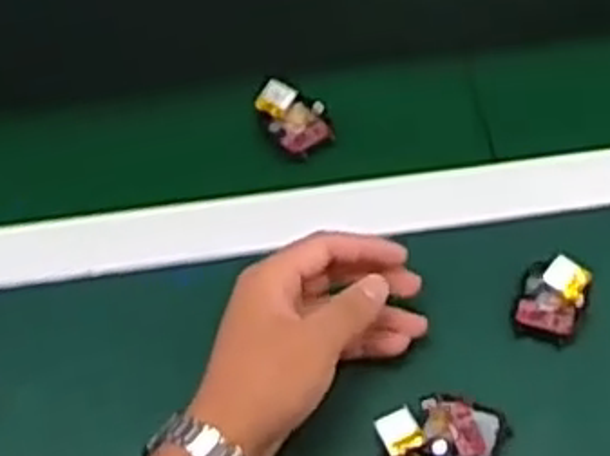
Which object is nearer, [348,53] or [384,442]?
[384,442]

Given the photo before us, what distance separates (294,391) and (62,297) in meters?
0.164

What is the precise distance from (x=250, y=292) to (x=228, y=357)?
0.033 m

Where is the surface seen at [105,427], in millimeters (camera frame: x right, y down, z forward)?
(-105, 106, 582)

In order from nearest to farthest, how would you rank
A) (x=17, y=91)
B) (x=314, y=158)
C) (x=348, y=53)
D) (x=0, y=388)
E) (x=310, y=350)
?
(x=310, y=350) → (x=0, y=388) → (x=314, y=158) → (x=17, y=91) → (x=348, y=53)

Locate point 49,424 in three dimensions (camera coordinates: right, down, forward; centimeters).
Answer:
(-13.3, 10.3, 57.8)

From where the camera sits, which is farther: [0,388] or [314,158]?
[314,158]

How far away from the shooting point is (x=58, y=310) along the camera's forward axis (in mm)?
604

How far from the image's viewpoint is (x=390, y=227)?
24.27 inches

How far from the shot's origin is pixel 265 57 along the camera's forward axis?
870 millimetres

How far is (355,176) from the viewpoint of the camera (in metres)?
0.656

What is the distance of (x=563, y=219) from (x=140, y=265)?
23.9 cm

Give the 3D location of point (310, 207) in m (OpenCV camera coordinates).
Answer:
(0.003, -0.012, 0.639)

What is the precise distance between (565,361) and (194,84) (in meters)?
0.407

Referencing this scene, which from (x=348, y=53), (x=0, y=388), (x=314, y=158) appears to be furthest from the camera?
(x=348, y=53)

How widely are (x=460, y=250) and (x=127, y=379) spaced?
19.4 centimetres

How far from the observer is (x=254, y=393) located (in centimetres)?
50.9

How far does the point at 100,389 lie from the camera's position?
0.589 metres

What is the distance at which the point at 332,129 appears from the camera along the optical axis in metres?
0.667

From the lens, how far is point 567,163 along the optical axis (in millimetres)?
633

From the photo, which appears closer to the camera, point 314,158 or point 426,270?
point 426,270

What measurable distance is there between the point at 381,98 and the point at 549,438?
246mm

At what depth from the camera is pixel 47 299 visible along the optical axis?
607 mm
